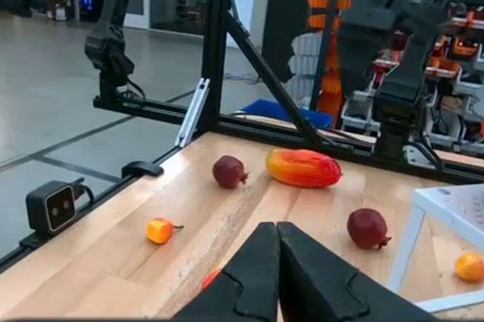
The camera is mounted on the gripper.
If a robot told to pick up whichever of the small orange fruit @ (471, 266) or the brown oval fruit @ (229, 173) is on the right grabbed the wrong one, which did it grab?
the brown oval fruit
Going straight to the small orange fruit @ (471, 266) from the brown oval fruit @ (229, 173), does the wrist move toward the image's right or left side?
right
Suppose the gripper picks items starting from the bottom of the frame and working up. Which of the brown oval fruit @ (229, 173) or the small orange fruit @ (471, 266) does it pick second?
the brown oval fruit
